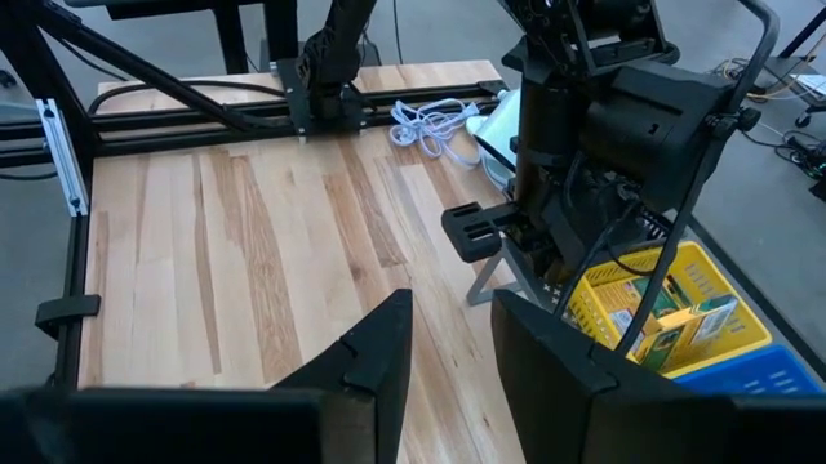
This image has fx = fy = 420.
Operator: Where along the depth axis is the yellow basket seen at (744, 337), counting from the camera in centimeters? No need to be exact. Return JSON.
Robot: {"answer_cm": 39}
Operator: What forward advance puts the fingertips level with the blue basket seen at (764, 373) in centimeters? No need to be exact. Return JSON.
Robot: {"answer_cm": 21}
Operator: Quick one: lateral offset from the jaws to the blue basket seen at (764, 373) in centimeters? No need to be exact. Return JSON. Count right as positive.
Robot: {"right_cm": 30}
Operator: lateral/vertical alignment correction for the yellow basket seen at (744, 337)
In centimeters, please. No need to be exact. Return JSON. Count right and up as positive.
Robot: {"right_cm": 30, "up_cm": -17}
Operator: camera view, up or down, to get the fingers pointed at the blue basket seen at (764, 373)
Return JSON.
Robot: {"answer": "down"}
